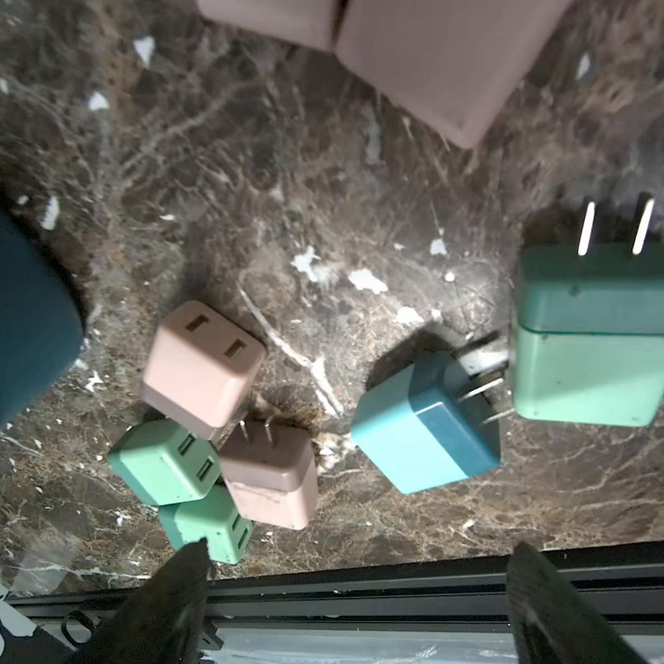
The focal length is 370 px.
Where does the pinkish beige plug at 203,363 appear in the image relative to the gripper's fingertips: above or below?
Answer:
In the image, the pinkish beige plug at 203,363 is above the gripper's fingertips.
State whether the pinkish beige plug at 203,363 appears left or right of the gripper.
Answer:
Left for the pinkish beige plug at 203,363.
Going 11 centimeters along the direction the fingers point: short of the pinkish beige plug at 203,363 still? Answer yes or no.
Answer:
No.
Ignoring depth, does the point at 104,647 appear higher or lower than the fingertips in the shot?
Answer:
The point at 104,647 is lower in the shot.
